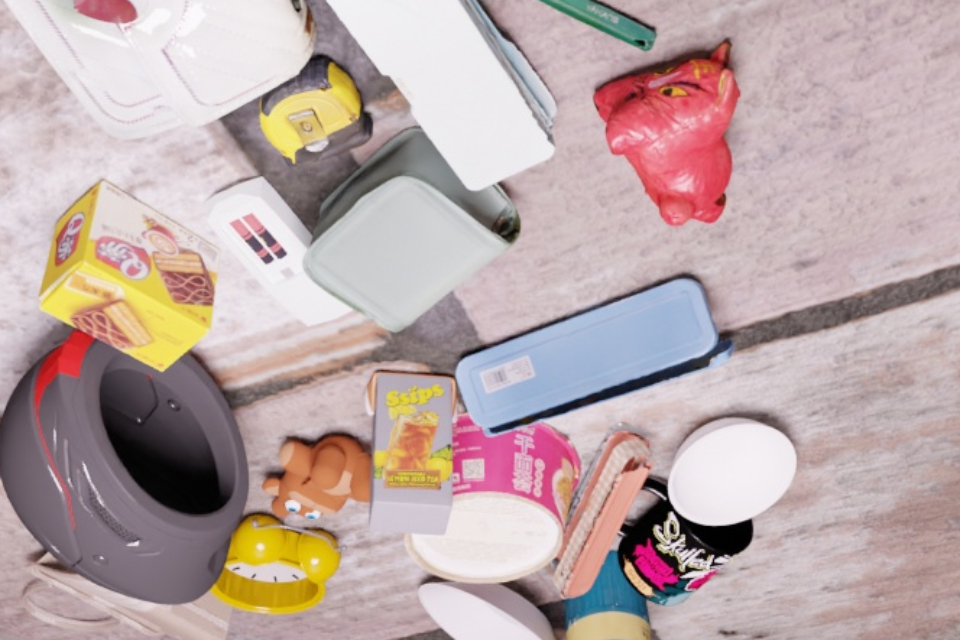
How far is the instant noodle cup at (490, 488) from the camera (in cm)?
116.8
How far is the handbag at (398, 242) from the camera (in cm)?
91.4
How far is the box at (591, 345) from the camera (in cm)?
104.3
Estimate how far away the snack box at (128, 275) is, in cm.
93.8
